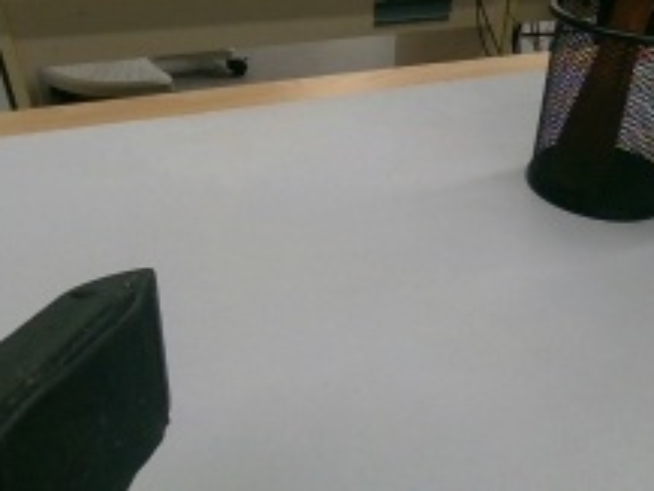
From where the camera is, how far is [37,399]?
0.216 feet

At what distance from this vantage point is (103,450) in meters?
0.077

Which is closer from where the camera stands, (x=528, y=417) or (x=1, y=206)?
(x=528, y=417)

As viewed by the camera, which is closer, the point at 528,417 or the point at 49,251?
the point at 528,417

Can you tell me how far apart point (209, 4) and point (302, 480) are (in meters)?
1.387

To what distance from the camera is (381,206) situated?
34.5 centimetres

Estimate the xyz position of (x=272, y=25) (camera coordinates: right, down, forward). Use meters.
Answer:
(-0.119, -0.500, 1.512)

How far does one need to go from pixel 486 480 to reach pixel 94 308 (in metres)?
0.160

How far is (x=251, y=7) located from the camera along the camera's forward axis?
1.472 m

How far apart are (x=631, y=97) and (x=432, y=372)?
0.551ft

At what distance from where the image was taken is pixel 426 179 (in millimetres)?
371

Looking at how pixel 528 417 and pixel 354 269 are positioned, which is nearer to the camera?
pixel 528 417

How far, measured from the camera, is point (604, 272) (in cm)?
29.4

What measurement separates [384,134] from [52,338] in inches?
14.33

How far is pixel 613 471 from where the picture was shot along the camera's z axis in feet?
0.669

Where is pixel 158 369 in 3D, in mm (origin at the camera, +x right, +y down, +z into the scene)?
(-23, 17, 91)

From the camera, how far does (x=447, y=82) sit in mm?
500

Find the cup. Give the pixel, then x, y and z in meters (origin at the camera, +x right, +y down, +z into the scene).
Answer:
[628, 106], at (0.145, -0.067, 0.303)
